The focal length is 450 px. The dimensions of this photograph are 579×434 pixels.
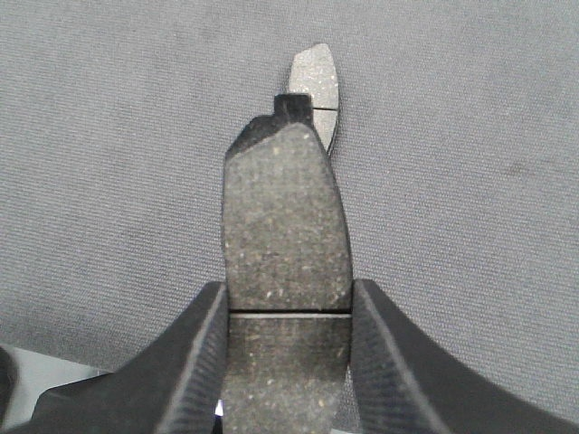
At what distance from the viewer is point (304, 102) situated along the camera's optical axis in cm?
12.3

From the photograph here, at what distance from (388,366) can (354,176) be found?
0.210 m

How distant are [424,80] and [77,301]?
265mm

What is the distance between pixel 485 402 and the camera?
2.65 inches

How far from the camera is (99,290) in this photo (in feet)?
0.921

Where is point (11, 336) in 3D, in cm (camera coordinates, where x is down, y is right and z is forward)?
(8.4, -17.5, 28.4)

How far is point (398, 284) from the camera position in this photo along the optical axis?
26.6cm

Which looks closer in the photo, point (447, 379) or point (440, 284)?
point (447, 379)

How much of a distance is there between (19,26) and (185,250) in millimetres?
227

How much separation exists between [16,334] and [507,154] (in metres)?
0.327

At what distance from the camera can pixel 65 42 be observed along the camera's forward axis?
338mm

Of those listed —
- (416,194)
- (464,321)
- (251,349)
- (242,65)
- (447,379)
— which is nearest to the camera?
(447,379)

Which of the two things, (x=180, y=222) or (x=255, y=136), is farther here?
(x=180, y=222)

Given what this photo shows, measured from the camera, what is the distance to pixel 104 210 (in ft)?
0.969

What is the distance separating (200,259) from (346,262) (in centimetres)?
17.8

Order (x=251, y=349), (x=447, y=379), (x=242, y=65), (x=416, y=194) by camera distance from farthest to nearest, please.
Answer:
(x=242, y=65)
(x=416, y=194)
(x=251, y=349)
(x=447, y=379)

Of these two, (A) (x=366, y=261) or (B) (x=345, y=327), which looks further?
(A) (x=366, y=261)

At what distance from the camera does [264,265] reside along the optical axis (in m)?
0.116

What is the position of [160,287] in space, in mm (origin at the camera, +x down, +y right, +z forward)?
(52, -80, 277)

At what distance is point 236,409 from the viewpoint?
118 mm

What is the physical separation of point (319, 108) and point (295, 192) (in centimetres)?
18.1

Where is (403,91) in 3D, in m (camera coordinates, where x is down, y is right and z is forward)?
(-0.075, 0.076, 0.302)

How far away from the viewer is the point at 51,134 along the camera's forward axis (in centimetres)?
31.6
